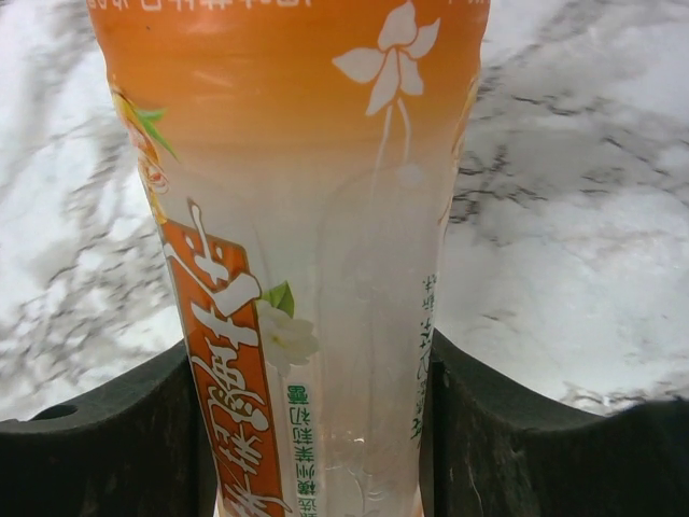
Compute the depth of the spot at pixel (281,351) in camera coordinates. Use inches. around 2.9 inches
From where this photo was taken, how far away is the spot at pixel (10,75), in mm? around 264 millimeters
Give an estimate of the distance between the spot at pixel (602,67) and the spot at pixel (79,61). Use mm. around 251 millimeters
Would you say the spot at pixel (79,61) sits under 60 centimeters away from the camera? yes
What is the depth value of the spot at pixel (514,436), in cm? around 5.6 centimeters
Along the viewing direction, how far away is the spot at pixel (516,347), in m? around 0.215 meters
